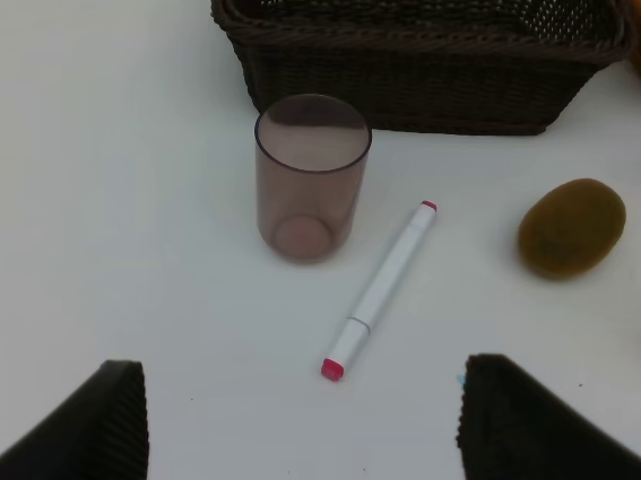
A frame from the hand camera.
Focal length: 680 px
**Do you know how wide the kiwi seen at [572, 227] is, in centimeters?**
7.6 cm.

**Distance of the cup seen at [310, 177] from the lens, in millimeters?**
396 mm.

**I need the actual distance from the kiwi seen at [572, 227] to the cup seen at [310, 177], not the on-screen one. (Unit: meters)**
0.189 m.

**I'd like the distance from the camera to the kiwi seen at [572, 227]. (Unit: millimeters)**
459 mm.

